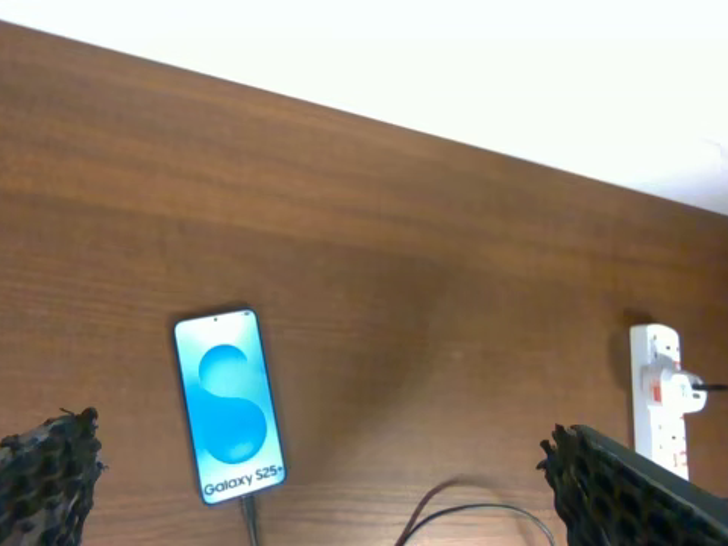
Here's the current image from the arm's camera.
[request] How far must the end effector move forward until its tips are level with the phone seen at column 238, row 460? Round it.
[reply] 24 cm in the pointing direction.
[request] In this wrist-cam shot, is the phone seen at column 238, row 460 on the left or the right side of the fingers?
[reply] Should be left.
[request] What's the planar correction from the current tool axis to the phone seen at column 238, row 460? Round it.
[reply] Go 8 cm to the left and 26 cm down.
